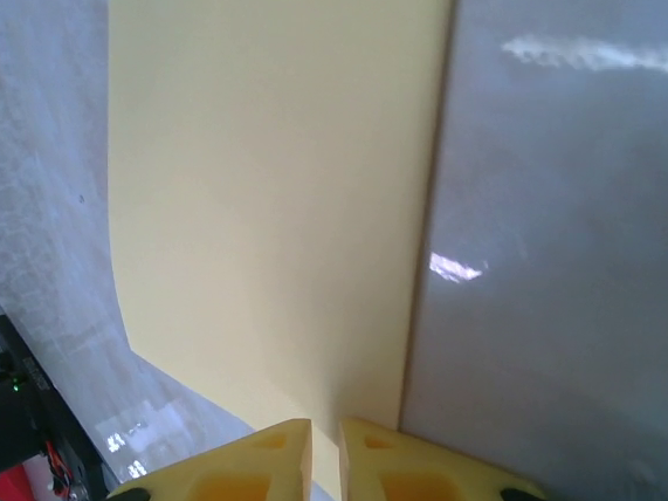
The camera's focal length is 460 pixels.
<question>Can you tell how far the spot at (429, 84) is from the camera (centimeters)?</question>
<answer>6.1 centimeters</answer>
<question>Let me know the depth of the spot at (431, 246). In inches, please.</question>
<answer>2.7 inches</answer>
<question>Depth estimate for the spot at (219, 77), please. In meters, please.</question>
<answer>0.089 meters</answer>
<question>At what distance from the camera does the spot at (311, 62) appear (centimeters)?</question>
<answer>7.3 centimeters</answer>
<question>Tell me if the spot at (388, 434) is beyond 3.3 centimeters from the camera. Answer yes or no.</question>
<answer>Yes</answer>
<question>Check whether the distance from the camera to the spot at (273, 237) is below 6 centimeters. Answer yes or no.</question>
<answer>No</answer>
